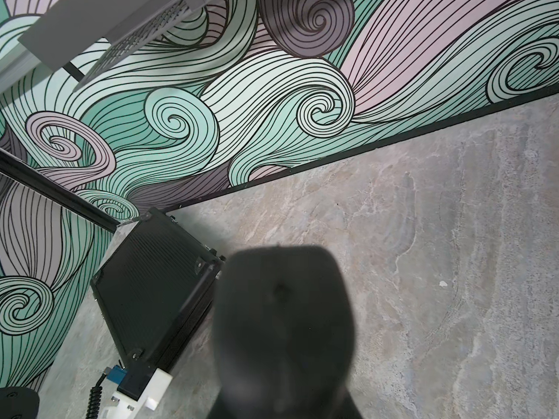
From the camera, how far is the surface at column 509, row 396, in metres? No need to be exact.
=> 0.25 m
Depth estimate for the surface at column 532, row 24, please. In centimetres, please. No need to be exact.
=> 36 cm
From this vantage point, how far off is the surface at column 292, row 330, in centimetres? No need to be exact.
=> 9 cm
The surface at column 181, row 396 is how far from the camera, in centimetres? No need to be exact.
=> 39 cm
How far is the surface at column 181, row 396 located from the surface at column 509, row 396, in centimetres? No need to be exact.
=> 41 cm
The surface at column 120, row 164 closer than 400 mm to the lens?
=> No
